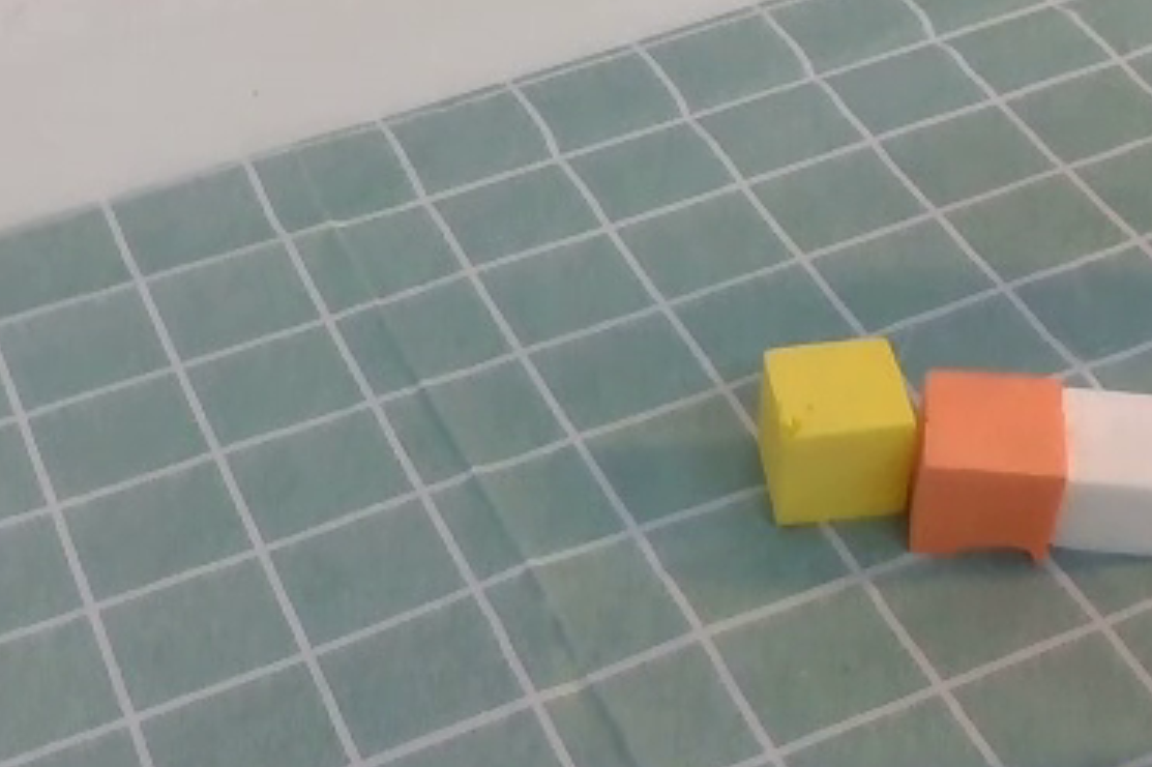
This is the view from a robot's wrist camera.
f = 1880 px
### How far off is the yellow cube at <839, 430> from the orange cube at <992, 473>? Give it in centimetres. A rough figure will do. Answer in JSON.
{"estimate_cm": 4}

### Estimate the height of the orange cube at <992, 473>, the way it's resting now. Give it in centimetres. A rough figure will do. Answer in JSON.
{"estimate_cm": 4}

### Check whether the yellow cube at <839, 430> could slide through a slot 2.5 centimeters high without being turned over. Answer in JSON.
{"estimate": false}

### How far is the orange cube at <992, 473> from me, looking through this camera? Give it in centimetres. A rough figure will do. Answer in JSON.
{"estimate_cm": 48}

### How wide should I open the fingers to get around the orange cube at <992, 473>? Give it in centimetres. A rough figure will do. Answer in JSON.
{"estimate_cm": 4}

